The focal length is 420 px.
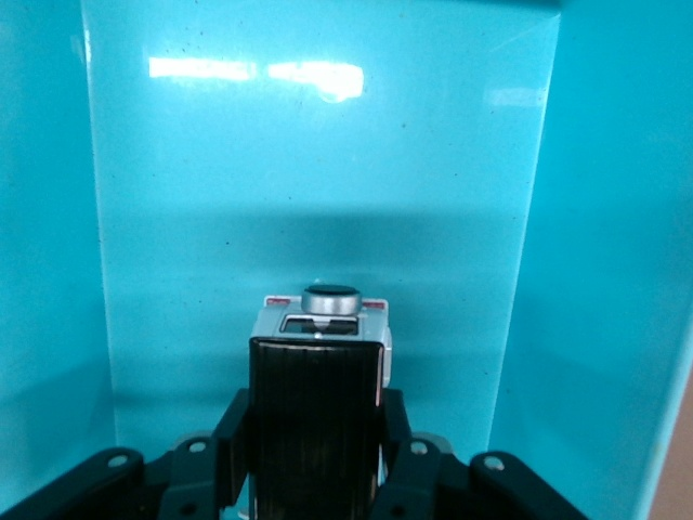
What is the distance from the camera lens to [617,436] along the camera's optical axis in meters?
0.160

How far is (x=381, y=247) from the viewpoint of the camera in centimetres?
22.1

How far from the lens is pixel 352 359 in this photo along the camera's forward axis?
0.430 feet

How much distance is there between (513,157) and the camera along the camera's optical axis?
8.57 inches

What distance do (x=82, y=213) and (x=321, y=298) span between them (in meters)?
0.122

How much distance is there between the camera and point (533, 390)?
8.40 inches

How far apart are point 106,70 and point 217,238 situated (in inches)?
3.48

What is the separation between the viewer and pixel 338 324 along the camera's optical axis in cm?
14.4

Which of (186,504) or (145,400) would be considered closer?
(186,504)

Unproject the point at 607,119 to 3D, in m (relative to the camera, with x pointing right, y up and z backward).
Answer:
(0.107, 0.059, -0.171)

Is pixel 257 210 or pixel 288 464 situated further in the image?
pixel 257 210

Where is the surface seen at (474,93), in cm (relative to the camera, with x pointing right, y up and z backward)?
(6.3, 8.4, -20.8)

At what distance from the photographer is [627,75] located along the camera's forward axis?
6.38 inches

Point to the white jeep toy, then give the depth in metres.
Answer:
(322, 326), 0.142 metres

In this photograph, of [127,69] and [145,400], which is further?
[145,400]

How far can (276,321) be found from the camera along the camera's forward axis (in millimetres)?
143

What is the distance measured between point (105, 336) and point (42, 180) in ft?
0.286

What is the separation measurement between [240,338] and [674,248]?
0.193m
